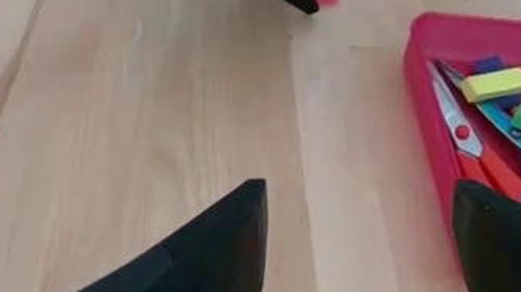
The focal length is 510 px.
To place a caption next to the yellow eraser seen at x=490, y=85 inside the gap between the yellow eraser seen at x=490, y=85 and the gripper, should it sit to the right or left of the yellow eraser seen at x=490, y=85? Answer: left
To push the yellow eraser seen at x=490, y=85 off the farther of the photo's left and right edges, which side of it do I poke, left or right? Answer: right
